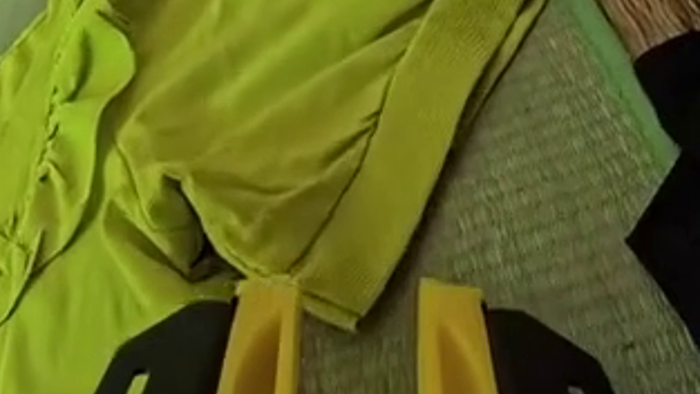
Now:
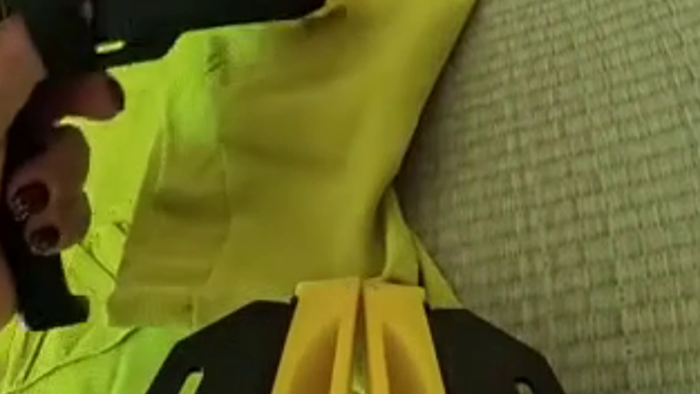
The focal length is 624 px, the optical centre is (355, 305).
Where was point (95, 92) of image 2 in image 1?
moved
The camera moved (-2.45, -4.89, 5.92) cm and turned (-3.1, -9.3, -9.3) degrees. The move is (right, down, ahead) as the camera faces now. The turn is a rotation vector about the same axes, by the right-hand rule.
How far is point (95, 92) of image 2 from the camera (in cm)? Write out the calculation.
Same point in image 1: it moved, so can't triangulate
Estimated depth ~ 16.7 cm
